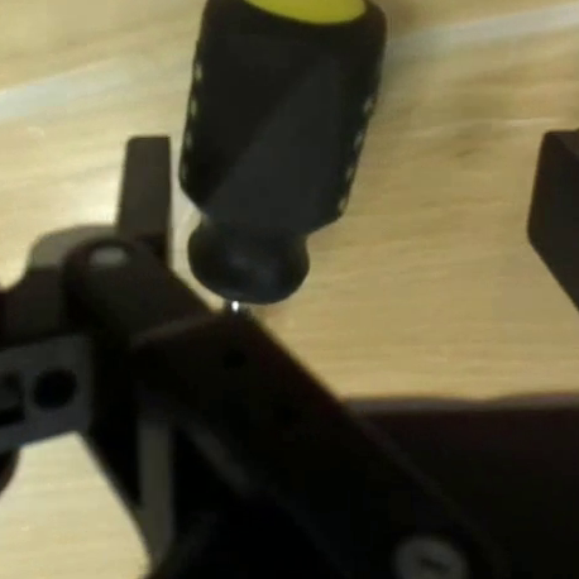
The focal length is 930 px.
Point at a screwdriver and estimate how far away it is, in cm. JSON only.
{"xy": [281, 99], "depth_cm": 15.0}
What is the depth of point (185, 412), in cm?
8.5
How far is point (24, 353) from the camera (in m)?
0.11
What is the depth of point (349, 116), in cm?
15.4
